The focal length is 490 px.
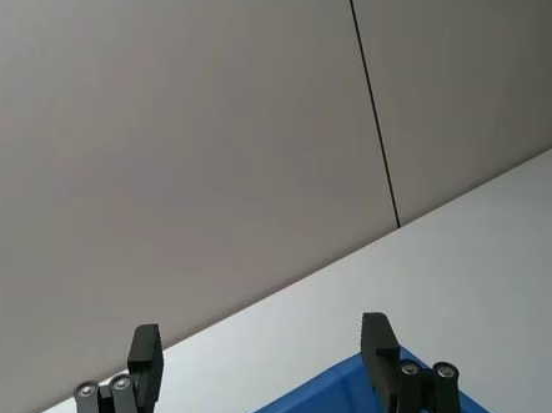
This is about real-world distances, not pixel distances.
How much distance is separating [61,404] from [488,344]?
419 millimetres

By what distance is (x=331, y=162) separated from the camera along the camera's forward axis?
0.627 meters

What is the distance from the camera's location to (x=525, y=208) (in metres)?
0.643

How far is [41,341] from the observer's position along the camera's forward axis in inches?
19.67

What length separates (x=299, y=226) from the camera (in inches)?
24.61

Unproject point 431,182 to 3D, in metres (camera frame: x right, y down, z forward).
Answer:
(0.219, -0.035, 0.717)

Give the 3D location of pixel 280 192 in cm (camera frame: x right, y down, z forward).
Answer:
(0.4, -1.7, 60.0)

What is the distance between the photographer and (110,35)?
0.465m

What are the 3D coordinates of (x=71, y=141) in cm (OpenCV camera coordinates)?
(-20.3, -6.4, 47.0)

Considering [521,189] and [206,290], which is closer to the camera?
[206,290]

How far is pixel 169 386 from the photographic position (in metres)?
0.498

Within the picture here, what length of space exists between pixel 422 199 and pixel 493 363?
31.8 centimetres

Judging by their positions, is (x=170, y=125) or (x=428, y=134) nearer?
(x=170, y=125)

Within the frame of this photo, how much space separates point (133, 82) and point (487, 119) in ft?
1.696

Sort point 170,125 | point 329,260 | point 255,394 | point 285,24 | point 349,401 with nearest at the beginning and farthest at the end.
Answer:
point 349,401
point 255,394
point 170,125
point 285,24
point 329,260

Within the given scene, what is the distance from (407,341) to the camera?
48.0cm

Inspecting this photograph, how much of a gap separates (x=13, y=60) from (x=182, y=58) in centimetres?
16.6

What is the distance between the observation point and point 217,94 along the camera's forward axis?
20.99 inches

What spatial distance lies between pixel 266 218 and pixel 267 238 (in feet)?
0.083

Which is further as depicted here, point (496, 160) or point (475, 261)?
point (496, 160)

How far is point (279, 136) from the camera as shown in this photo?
0.582 metres

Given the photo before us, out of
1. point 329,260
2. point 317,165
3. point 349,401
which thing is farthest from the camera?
point 329,260

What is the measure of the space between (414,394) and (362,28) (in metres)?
0.531
